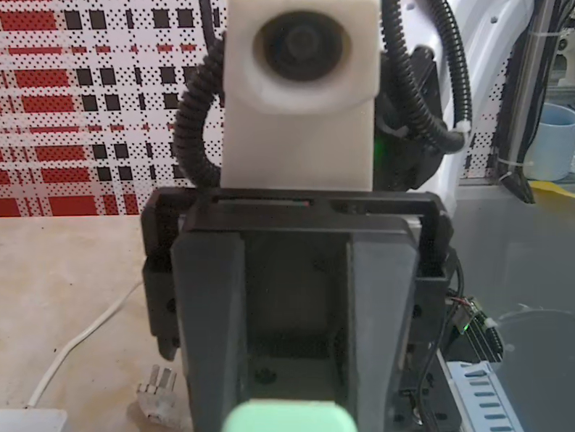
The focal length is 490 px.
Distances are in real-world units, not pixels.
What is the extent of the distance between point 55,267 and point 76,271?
0.095 feet

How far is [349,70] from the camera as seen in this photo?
0.110 m

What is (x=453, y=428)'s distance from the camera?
395 mm

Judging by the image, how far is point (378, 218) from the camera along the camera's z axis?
153 millimetres

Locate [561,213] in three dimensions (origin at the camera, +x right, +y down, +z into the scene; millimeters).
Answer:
(378, -4, 672)

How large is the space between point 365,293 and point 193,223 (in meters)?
0.055

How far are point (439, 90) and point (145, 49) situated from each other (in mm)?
447

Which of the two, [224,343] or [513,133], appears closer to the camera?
[224,343]

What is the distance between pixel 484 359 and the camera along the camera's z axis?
46.1 cm

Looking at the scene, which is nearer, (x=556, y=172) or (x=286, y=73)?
(x=286, y=73)

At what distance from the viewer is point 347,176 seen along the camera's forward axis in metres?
0.160

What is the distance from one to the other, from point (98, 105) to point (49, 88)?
0.065 meters

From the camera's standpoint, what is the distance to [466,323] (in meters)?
0.492

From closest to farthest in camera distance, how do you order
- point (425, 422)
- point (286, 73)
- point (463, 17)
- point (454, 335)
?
point (286, 73) < point (463, 17) < point (425, 422) < point (454, 335)

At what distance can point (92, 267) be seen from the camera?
577 mm

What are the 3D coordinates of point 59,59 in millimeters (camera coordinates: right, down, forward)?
(-297, -192, 636)

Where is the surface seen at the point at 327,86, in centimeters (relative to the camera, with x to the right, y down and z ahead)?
(1.0, -2.8, 11.4)

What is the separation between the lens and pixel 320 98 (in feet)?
0.377

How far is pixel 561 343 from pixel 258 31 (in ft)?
1.597

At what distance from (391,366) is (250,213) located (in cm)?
6.1

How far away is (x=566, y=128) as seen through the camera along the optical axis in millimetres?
731

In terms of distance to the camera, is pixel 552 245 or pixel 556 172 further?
pixel 556 172

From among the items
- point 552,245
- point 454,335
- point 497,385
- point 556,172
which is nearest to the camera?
point 497,385
